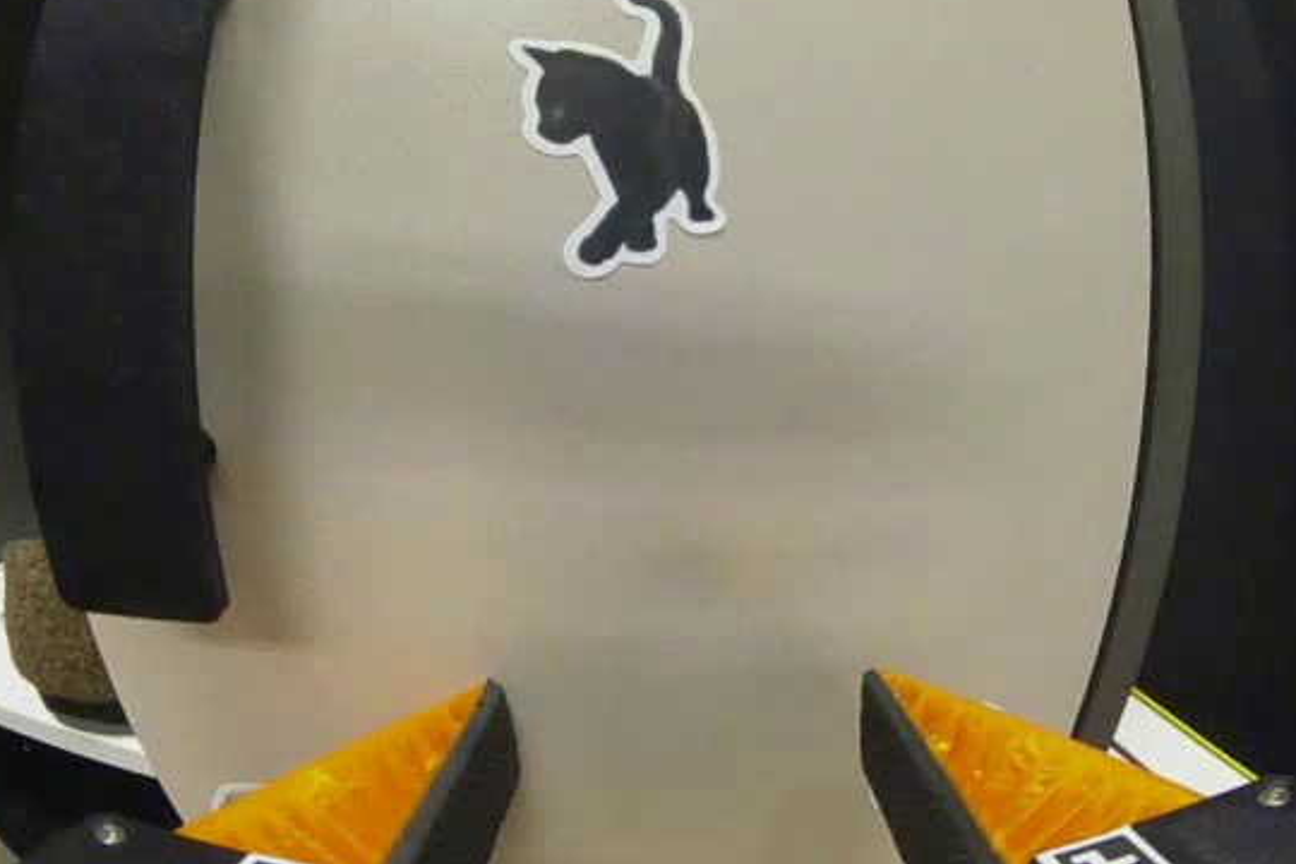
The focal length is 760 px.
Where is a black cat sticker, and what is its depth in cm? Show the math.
Pixel: (613, 114)
Edge pixels: (539, 148), (703, 110)
Size in the image = √((703 - 539)² + (148 - 110)²) = 168 px
True size ≈ 3.2 cm
Depth = focal length · true size / size in the image = 760 · 3.2 / 168 = 14.5 cm
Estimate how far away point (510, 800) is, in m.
0.14
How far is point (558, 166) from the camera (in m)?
0.14
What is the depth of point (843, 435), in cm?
15.0
